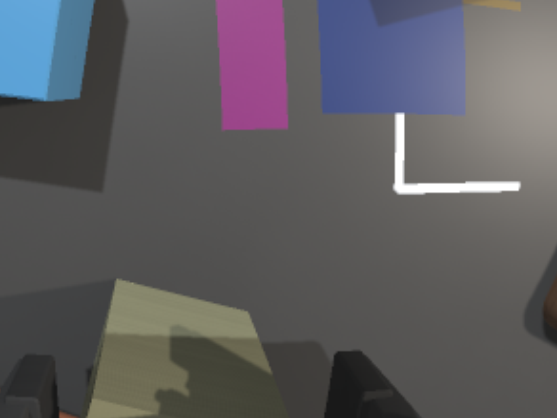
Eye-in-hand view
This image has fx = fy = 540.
how far is the spot at pixel <363, 283> from the spot at pixel <391, 21> in real life
[meters] Round it. Leave out the unit.
=> 0.09
What distance separates the spot at pixel <391, 21> from the camera? [meters] Round it. Leave out the unit.
=> 0.16
Depth of the spot at pixel <182, 268> from the viewer? [meters] Round it. Leave out the unit.
=> 0.17
Along the viewing direction, how far away is the spot at pixel <315, 88>? [meters] Round it. Leave out the unit.
=> 0.16
